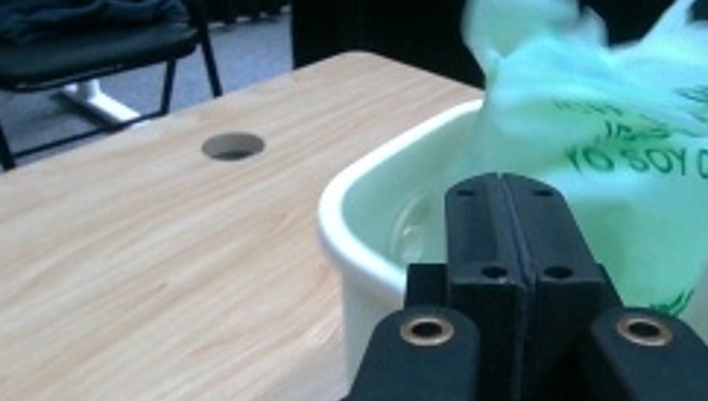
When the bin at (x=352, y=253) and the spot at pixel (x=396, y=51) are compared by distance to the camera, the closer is the bin at (x=352, y=253).
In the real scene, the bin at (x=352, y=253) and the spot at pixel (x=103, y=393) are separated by 22cm, point to point.
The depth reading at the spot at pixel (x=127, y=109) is 191cm.
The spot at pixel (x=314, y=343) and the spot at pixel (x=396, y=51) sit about 140cm from each other.
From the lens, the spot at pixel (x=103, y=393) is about 32cm away.
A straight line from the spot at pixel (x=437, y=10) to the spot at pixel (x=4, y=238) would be 131cm long.
